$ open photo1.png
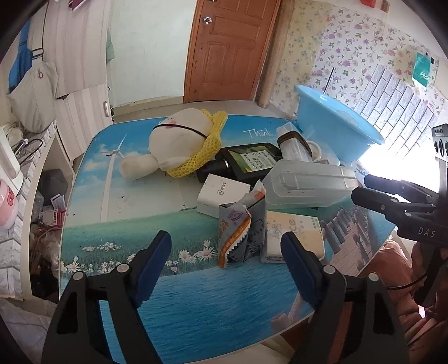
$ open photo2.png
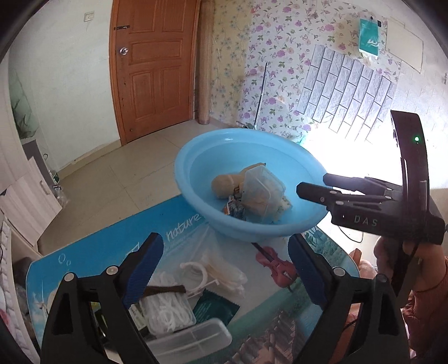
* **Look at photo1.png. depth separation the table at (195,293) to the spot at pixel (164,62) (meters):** 1.010
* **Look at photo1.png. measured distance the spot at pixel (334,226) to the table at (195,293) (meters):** 0.183
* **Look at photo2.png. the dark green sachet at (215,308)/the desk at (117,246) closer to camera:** dark green sachet
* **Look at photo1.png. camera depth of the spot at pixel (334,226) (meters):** 0.186
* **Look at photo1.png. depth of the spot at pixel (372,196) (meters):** 0.120
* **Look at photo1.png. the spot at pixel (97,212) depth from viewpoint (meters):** 0.146
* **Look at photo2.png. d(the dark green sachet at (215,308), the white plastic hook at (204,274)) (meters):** 0.047
